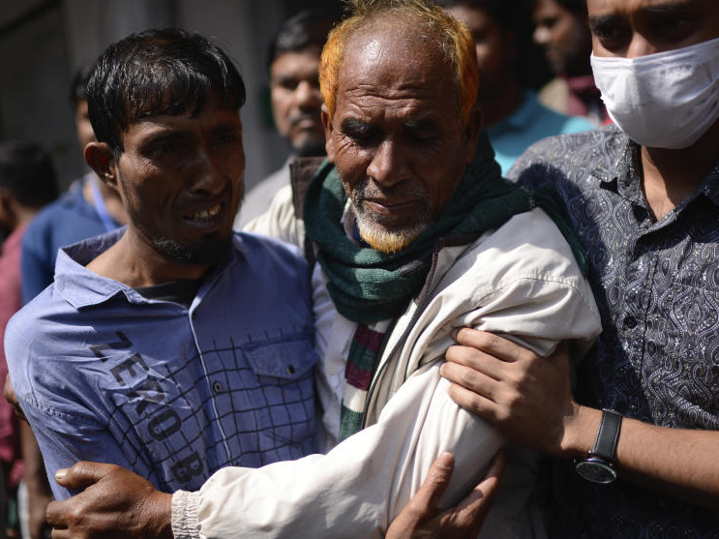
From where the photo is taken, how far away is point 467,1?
447 cm

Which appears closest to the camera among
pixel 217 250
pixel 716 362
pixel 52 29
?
pixel 716 362

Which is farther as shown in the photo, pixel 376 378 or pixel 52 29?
pixel 52 29

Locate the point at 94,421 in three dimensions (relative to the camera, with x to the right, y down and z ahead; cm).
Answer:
(-69, 39, 218)

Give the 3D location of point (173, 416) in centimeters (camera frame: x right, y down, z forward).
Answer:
(-50, 39, 223)

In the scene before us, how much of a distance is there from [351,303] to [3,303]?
2878 mm

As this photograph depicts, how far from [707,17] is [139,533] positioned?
6.37 ft

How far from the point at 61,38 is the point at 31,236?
4398 mm

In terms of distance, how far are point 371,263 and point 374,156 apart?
296 mm

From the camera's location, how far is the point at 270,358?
2410 mm

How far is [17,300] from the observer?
4.44 meters

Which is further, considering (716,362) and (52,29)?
(52,29)

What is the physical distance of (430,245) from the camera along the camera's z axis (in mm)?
2224

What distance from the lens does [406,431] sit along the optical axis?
2063mm

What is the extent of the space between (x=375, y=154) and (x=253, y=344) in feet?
2.15

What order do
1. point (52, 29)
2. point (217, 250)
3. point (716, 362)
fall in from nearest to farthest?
point (716, 362) < point (217, 250) < point (52, 29)

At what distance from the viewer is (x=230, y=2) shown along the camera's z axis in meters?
7.15

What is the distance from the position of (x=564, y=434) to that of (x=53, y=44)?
7.39 metres

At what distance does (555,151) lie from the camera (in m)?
2.59

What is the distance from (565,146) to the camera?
2.58 meters

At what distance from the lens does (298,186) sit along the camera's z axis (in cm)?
278

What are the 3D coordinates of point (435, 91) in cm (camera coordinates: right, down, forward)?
(21, -48, 221)

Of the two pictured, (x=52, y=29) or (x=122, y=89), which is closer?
(x=122, y=89)
